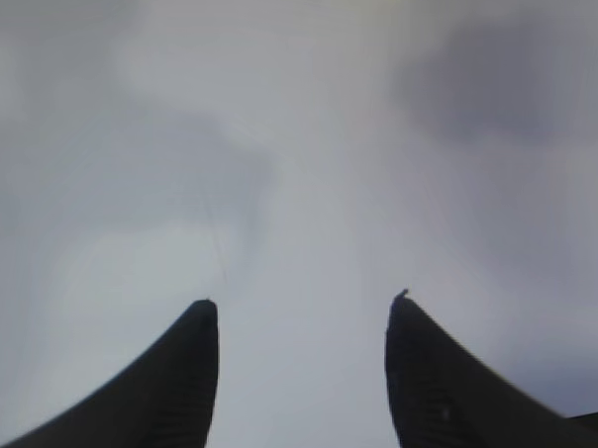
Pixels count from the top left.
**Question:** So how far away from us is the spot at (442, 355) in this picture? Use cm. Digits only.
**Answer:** 9.1

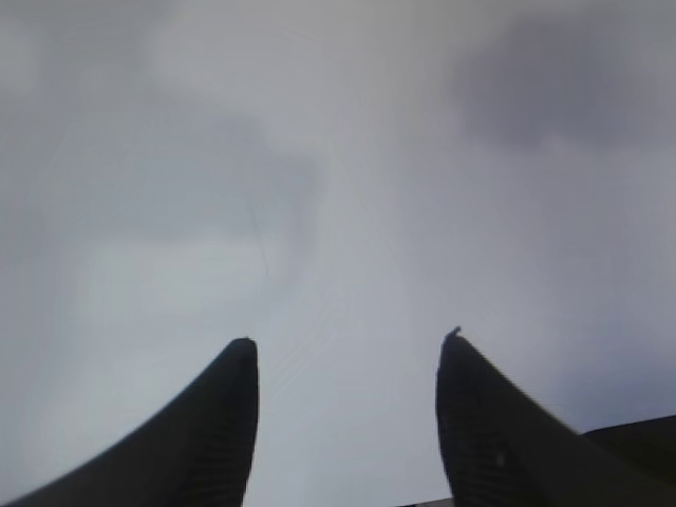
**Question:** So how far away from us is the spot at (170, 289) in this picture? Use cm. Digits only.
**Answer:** 28.7

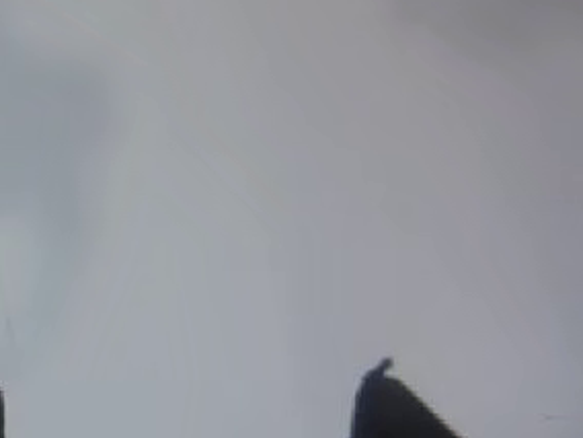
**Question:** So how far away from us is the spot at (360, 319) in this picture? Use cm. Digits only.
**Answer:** 29.5

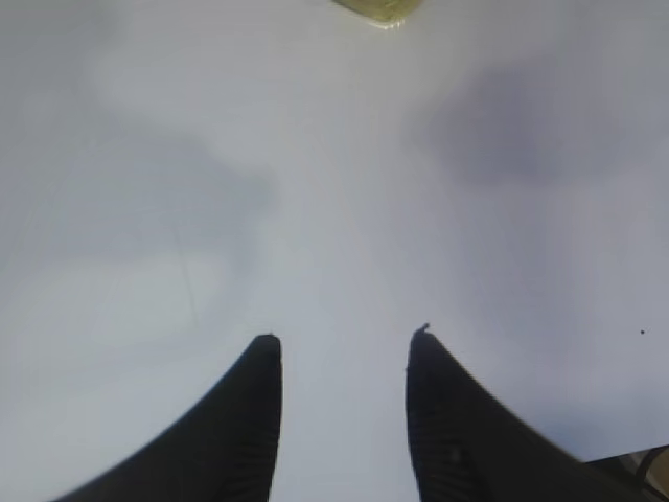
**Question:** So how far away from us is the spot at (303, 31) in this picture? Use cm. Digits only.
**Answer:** 28.6

